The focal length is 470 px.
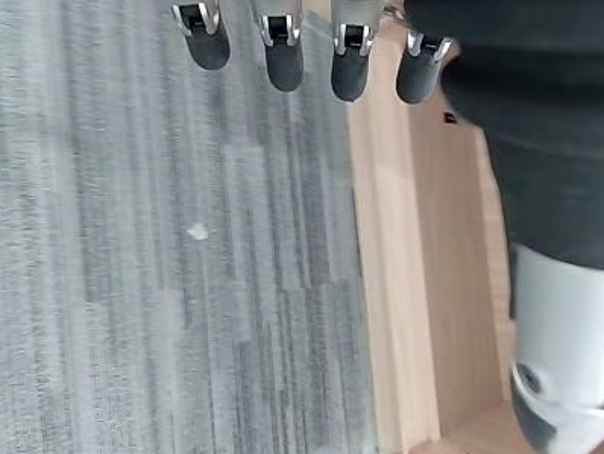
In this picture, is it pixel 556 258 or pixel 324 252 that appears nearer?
pixel 556 258

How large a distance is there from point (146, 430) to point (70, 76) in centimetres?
47.4

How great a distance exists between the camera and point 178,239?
2.266 feet

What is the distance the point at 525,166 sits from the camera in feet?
0.213

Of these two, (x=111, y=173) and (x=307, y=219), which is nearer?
(x=111, y=173)

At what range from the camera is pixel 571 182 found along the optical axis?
61 mm

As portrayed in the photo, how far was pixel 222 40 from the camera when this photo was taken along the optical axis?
158 millimetres

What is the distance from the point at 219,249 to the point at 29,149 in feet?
0.930

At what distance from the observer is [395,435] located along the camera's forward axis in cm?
88.9

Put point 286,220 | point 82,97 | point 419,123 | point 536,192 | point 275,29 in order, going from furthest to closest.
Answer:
point 419,123
point 286,220
point 82,97
point 275,29
point 536,192

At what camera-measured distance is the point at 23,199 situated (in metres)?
0.574

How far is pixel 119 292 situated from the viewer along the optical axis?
0.639 m

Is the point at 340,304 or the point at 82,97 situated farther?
the point at 340,304

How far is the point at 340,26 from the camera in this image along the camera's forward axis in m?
0.149

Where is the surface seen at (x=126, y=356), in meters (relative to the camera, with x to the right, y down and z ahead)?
(-0.231, 0.170, 0.642)

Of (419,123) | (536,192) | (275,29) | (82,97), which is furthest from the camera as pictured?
(419,123)

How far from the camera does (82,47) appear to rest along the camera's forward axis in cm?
61.7

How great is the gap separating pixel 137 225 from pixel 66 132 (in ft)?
0.482

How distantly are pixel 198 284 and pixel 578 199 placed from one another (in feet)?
2.228

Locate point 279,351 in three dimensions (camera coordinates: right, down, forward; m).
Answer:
(-0.035, 0.207, 0.799)

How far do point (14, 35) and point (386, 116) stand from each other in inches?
23.61

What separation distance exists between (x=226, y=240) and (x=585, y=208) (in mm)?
697

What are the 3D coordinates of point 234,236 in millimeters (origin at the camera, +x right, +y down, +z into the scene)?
(-105, 14, 749)
